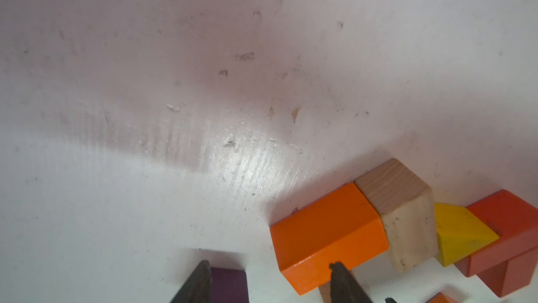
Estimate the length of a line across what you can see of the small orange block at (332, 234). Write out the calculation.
True size ≈ 5.9 cm
Edge pixels: (278, 264), (376, 212)
Size in the image = √((376 − 278)² + (264 − 212)²) = 111 px
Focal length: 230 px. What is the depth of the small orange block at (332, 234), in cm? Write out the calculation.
Distance from the camera = focal length × true size ÷ size in the image = 230 × 5.9 ÷ 111 = 12.2 cm
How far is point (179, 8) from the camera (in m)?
0.086
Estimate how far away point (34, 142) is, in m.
0.097
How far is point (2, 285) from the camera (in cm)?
12.7
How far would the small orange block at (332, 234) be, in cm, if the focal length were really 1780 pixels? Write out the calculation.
Distance from the camera = focal length × true size ÷ size in the image = 1780 × 5.9 ÷ 111 = 94.6 cm
